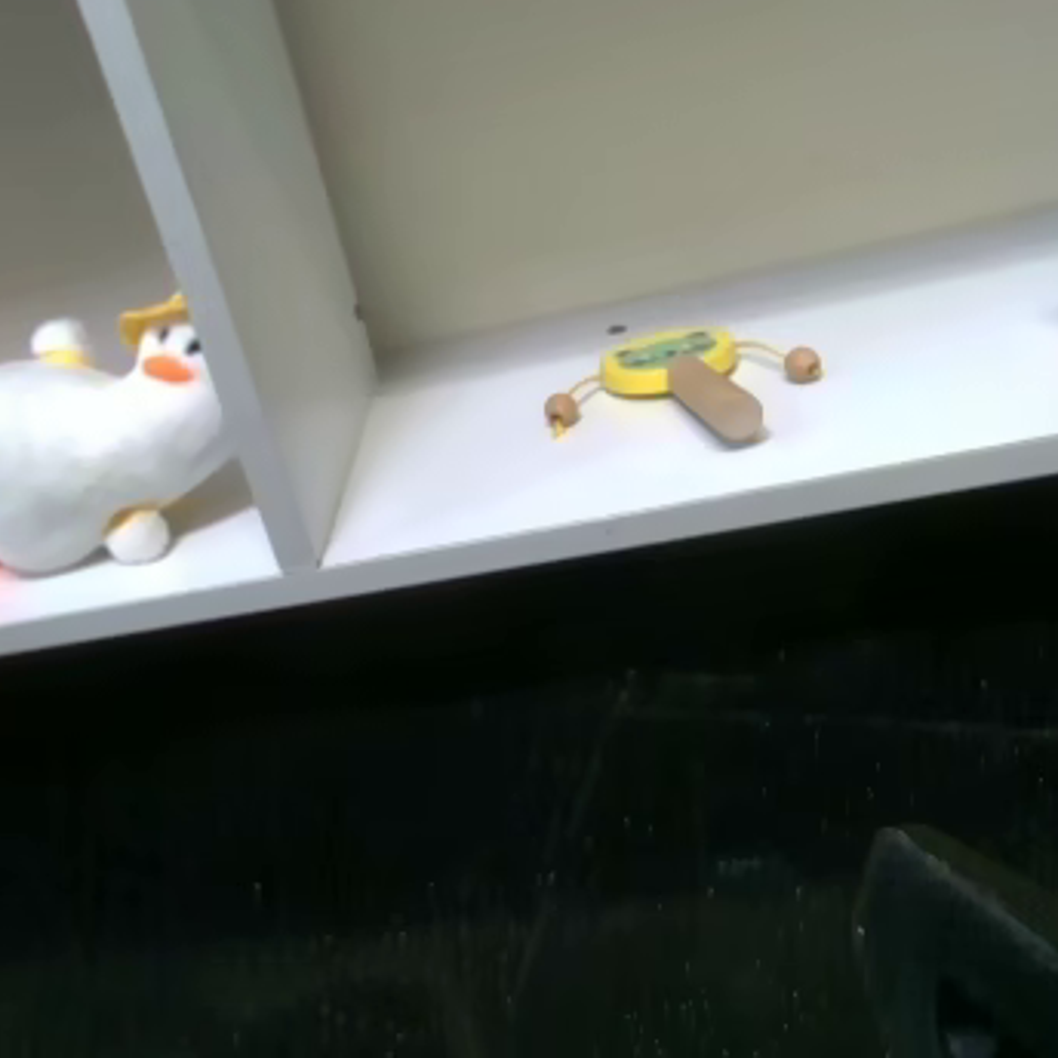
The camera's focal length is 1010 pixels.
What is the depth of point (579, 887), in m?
0.297
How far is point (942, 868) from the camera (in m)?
0.087
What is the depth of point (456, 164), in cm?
44.6
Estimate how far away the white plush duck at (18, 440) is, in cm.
35.7
